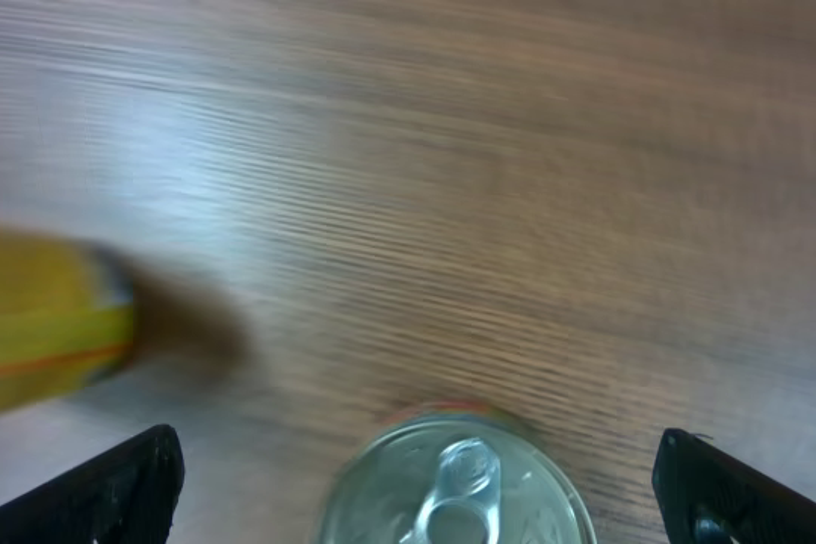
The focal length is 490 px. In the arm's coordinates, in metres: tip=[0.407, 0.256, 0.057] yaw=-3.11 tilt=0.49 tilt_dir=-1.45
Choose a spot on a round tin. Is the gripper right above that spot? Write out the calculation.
Round tin: pixel (451, 482)
Going straight down, the gripper lands at: (428, 386)
Offset right in the image ≈ 0.007 m
Offset up in the image ≈ -0.019 m
Image right, in the arm's axes = (cos(yaw), sin(yaw)) = (cos(-3.11), sin(-3.11)) = (-1.000, -0.032)
Image up, in the arm's axes = (-sin(yaw), cos(yaw)) = (0.032, -1.000)
Move = offset right · image right + offset up · image up = 0.007 · (-1.000, -0.032) + (-0.019) · (0.032, -1.000) = (-0.008, 0.019) m
Goal = tip + move = (0.407, 0.256) + (-0.008, 0.019) = (0.399, 0.275) m
Length of the move = √((-0.008)² + 0.019²) = 0.021 m
Lined up (within 0.02 m)? 0.021 ≥ 0.02, so no
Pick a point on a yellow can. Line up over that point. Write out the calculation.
Yellow can: pixel (35, 292)
Going straight down, the gripper lands at: (428, 386)
Offset right in the image ≈ -0.109 m
Offset up in the image ≈ 0.029 m
Image right, in the arm's axes = (cos(yaw), sin(yaw)) = (cos(-3.11), sin(-3.11)) = (-1.000, -0.032)
Image up, in the arm's axes = (-sin(yaw), cos(yaw)) = (0.032, -1.000)
Move = offset right · image right + offset up · image up = -0.109 · (-1.000, -0.032) + 0.029 · (0.032, -1.000) = (0.110, -0.026) m
Goal = tip + move = (0.407, 0.256) + (0.110, -0.026) = (0.517, 0.230) m
Length of the move = √(0.110² + (-0.026)²) = 0.113 m
Already lined up (within 0.02 m)? 0.113 ≥ 0.02, so no
